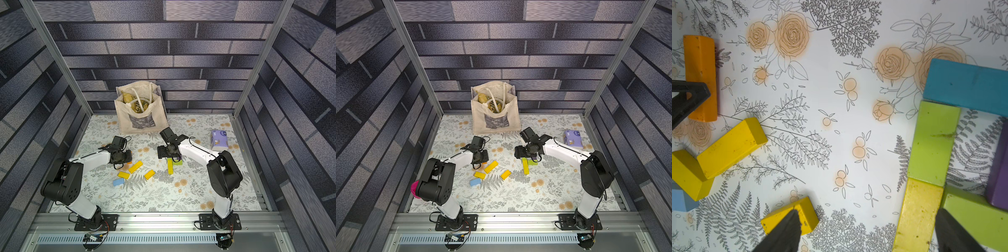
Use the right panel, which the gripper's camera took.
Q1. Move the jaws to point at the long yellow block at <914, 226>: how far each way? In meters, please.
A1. 0.041m right; 0.059m down.

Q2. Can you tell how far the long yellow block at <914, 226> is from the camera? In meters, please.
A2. 0.153m.

